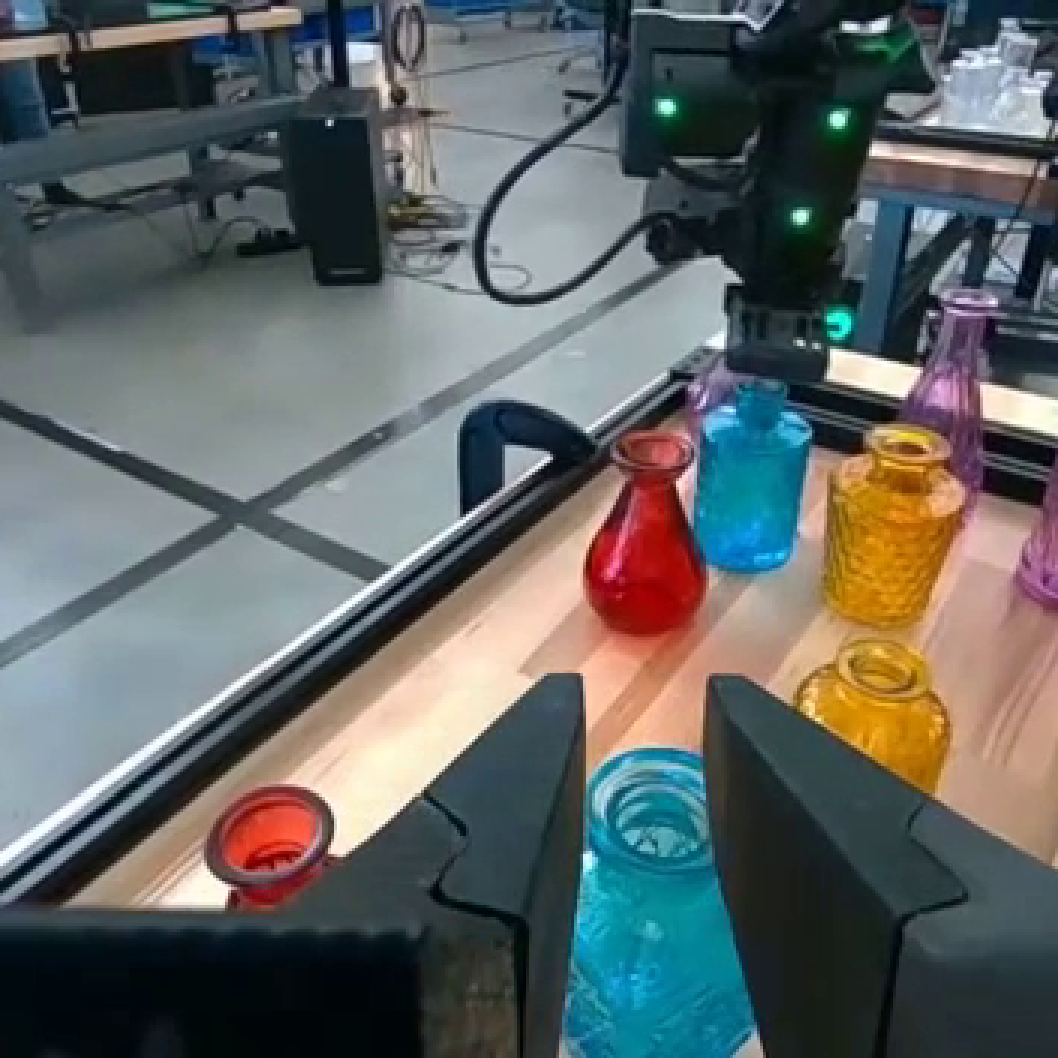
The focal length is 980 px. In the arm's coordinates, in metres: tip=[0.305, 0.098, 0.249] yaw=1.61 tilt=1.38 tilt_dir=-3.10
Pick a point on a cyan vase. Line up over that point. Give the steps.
Cyan vase: pixel (650, 900)
Spot straight below the gripper: below the picture
Error right in the picture ≈ 0.013 m
Error up in the picture ≈ 0.096 m
Picture right, in the arm's axes = (cos(yaw), sin(yaw)) = (cos(1.61), sin(1.61)) = (-0.039, 0.999)
Picture up, in the arm's axes = (-sin(yaw), cos(yaw)) = (-0.999, -0.039)
Move = error right * picture right + error up * picture up = 0.013 * (-0.039, 0.999) + 0.096 * (-0.999, -0.039) = (-0.096, 0.009) m
Goal = tip + move = (0.305, 0.098) + (-0.096, 0.009) = (0.209, 0.107) m
Distance to move = sqrt((-0.096)^2 + 0.009^2) = 0.096 m
Lined up before the move (within 0.02 m)? 0.096 >= 0.02, so no
